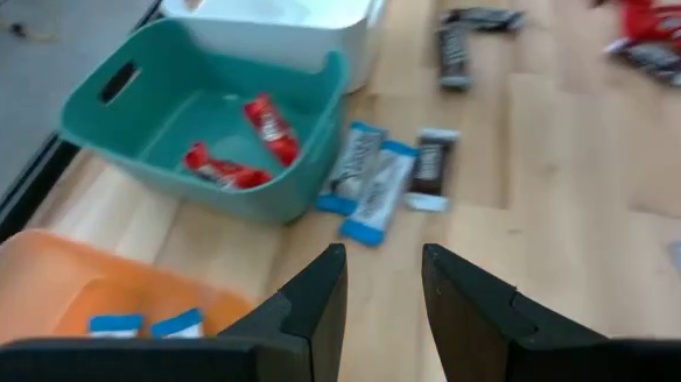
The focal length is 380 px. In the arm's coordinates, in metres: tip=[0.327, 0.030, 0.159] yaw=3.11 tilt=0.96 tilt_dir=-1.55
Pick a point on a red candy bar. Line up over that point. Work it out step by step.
Red candy bar: at (273, 129)
Where the gripper would land: (387, 366)
Offset right in the image ~ -0.088 m
Offset up in the image ~ 0.182 m
Image right, in the arm's axes = (cos(yaw), sin(yaw)) = (cos(3.11), sin(3.11)) = (-1.000, 0.032)
Image up, in the arm's axes = (-sin(yaw), cos(yaw)) = (-0.032, -1.000)
Move = offset right * image right + offset up * image up = -0.088 * (-1.000, 0.032) + 0.182 * (-0.032, -1.000) = (0.082, -0.185) m
Goal = tip + move = (0.327, 0.030) + (0.082, -0.185) = (0.409, -0.155) m
Distance to move = sqrt(0.082**2 + (-0.185)**2) = 0.202 m
Lined up before moving (within 0.02 m)? 0.202 >= 0.02, so no
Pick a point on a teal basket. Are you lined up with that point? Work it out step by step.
Teal basket: at (162, 97)
Where the gripper would land: (387, 366)
Offset right in the image ~ -0.202 m
Offset up in the image ~ 0.234 m
Image right, in the arm's axes = (cos(yaw), sin(yaw)) = (cos(3.11), sin(3.11)) = (-1.000, 0.032)
Image up, in the arm's axes = (-sin(yaw), cos(yaw)) = (-0.032, -1.000)
Move = offset right * image right + offset up * image up = -0.202 * (-1.000, 0.032) + 0.234 * (-0.032, -1.000) = (0.195, -0.240) m
Goal = tip + move = (0.327, 0.030) + (0.195, -0.240) = (0.522, -0.210) m
Distance to move = sqrt(0.195**2 + (-0.240)**2) = 0.309 m
Lined up (within 0.02 m)? 0.309 >= 0.02, so no
